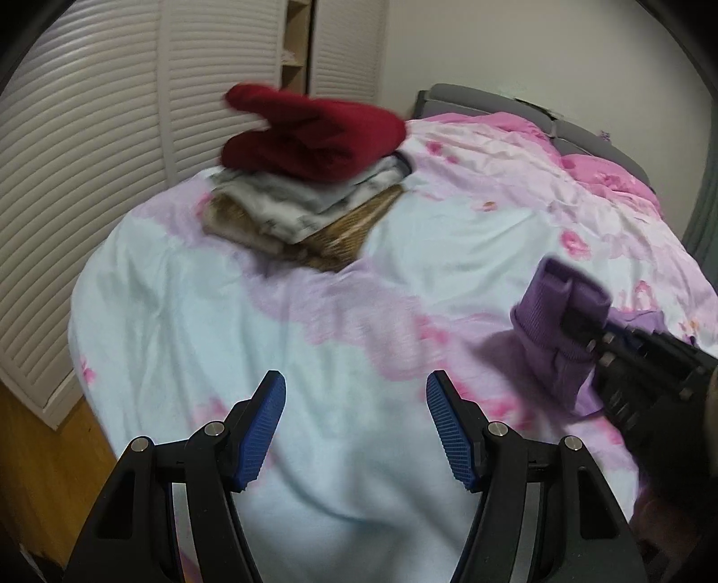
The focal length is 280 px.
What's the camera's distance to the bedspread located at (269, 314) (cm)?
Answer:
About 24 cm.
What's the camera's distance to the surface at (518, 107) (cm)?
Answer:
About 123 cm.
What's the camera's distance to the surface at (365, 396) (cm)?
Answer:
About 18 cm.
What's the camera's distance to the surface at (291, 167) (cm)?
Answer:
About 24 cm.
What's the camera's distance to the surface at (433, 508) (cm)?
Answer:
About 12 cm.
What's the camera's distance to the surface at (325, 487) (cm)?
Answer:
About 14 cm.
